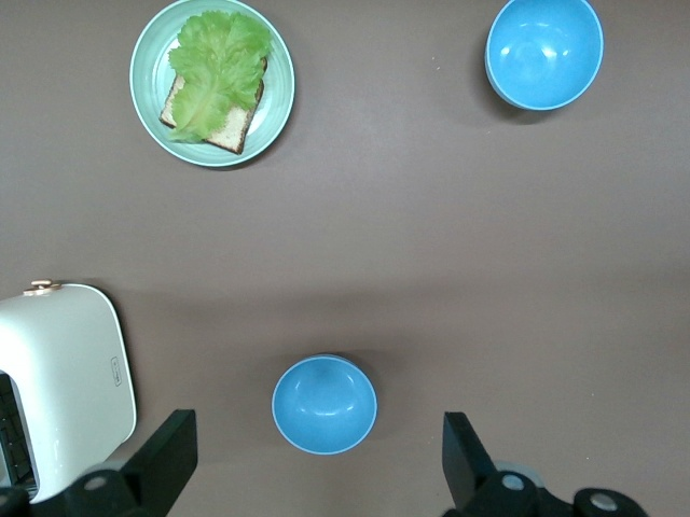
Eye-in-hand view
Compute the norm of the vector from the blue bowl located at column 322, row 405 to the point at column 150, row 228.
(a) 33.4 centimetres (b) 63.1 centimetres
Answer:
(a) 33.4 centimetres
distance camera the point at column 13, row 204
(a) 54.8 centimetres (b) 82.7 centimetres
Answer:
(a) 54.8 centimetres
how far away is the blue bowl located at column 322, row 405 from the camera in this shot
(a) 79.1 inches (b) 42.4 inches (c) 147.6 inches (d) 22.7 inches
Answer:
(d) 22.7 inches
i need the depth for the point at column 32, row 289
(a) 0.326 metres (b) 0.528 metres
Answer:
(b) 0.528 metres
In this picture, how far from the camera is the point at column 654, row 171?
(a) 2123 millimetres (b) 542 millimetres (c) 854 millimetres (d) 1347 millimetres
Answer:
(b) 542 millimetres
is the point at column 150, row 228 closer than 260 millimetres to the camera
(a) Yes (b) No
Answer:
(b) No
